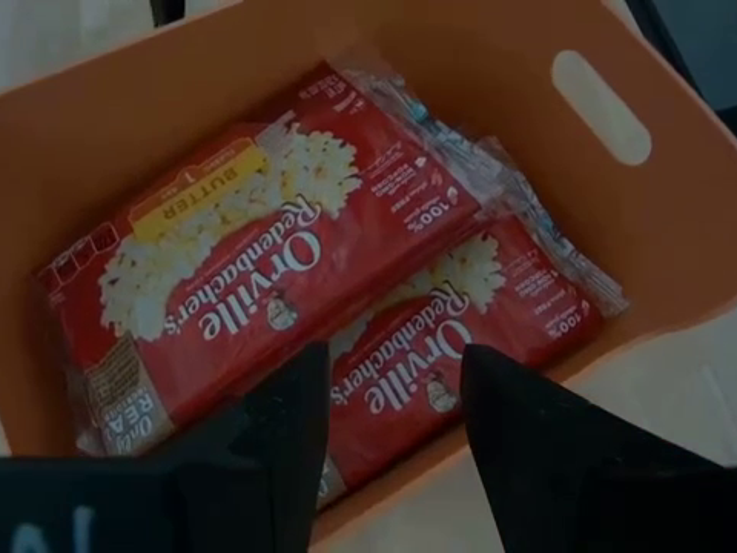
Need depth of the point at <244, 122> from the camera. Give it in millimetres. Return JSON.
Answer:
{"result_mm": 218}
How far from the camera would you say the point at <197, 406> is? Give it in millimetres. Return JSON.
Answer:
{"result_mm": 175}
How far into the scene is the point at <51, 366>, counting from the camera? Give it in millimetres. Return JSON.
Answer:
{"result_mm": 207}
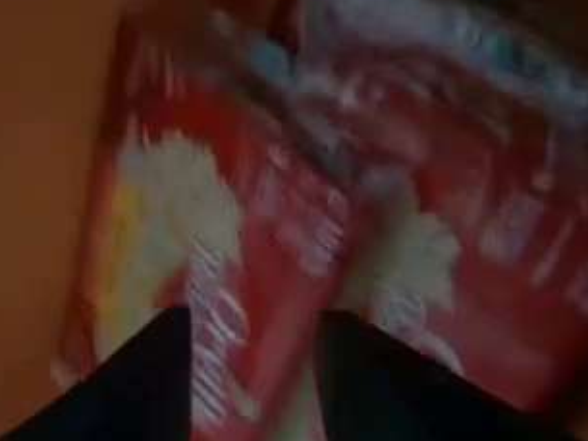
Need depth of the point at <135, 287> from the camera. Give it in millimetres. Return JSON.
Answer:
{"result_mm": 214}
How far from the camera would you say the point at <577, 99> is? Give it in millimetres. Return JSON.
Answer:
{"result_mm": 150}
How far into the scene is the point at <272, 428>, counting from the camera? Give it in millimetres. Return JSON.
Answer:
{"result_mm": 204}
